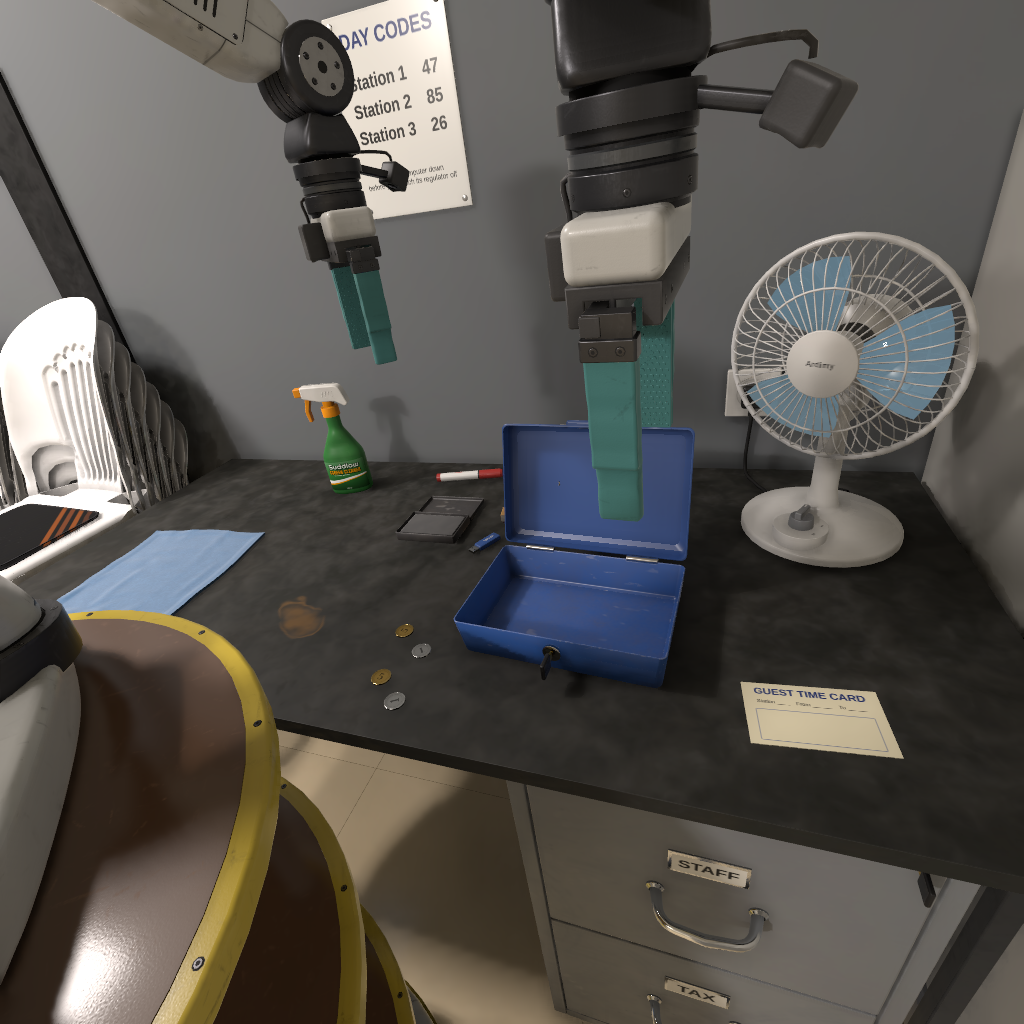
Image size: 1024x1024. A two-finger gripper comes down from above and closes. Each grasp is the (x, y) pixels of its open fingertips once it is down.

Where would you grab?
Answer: [[465, 556], [503, 535]]

